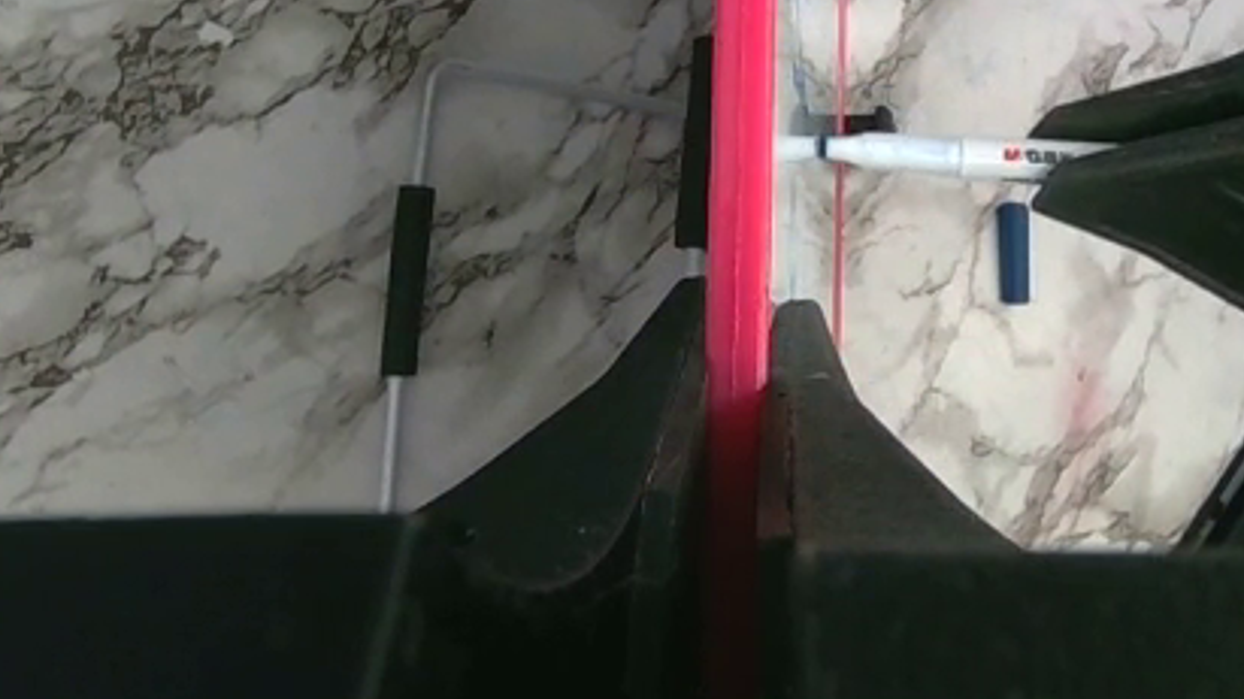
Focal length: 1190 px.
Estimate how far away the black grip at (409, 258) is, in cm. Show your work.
Actual size ≈ 5.5 cm
Edges: (398, 378), (416, 185)
Size in the image = √((416 − 398)² + (378 − 185)²) = 194 px
Distance = focal length × actual size / size in the image = 1190 × 5.5 / 194 = 33.7 cm
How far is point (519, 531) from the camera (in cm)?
7.5
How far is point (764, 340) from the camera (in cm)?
11.2
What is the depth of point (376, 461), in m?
0.33
